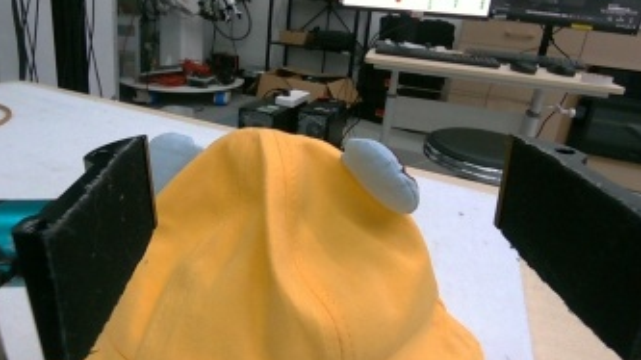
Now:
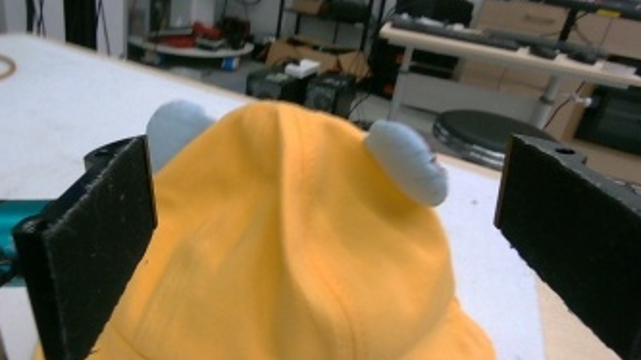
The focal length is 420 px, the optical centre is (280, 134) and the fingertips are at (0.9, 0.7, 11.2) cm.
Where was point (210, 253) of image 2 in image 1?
[204, 271]
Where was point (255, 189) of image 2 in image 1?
[242, 209]
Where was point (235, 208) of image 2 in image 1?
[225, 228]
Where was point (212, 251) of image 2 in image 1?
[206, 269]
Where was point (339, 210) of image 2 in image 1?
[322, 223]
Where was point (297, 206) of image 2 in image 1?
[281, 222]
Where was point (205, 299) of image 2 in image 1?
[200, 314]
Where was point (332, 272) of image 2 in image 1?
[317, 280]
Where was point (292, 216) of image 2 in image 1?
[277, 230]
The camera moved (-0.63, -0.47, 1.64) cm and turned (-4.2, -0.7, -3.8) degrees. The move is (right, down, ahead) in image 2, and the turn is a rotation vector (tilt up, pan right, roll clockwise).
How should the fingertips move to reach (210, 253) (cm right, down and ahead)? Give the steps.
Match in image 1: (204, 271)
Lens distortion: small
Without the rotation = (204, 271) rotated by (4.2, 0.7, 3.8) degrees = (203, 232)
Disparity in y = 232 − 253 = -21 px
Pixels from centre = 232 − 134 = 98 px
Depth = (focal length × move down − pixels from centre × move ahead) / disparity = (420 × (-0.47) − 98 × 1.64) / (-21) = (-197.4 − 160.72) / (-21) = -358.12 / (-21) = 17.1 cm
Right of the camera = (x − centre x) × depth / focal length = (210 − 280) × 17.1 / 420 = -2.9 cm
Down from the camera = (y − centre y) × depth / focal length = (253 − 134) × 17.1 / 420 = 4.8 cm
Offset = (right, down, depth) − fingertips = (-2.9, 4.8, 17.1) − (0.9, 0.7, 11.2) = (-3.8, 4.1, 5.9) cm
Would closing now pinch that exact spot? no
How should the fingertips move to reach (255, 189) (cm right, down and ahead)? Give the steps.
Match in image 1: (242, 209)
Lens distortion: small
Without the rotation = (242, 209) rotated by (4.2, 0.7, 3.8) degrees = (244, 175)
Disparity in y = 175 − 189 = -14 px
Pixels from centre = 175 − 134 = 41 px
Depth = (focal length × move down − pixels from centre × move ahead) / disparity = (420 × (-0.47) − 41 × 1.64) / (-14) = (-197.4 − 67.24) / (-14) = -264.64 / (-14) = 18.9 cm
Right of the camera = (x − centre x) × depth / focal length = (255 − 280) × 18.9 / 420 = -1.1 cm
Down from the camera = (y − centre y) × depth / focal length = (189 − 134) × 18.9 / 420 = 2.5 cm
Offset = (right, down, depth) − fingertips = (-1.1, 2.5, 18.9) − (0.9, 0.7, 11.2) = (-2.0, 1.8, 7.7) cm
Would closing now pinch that exact spot? no
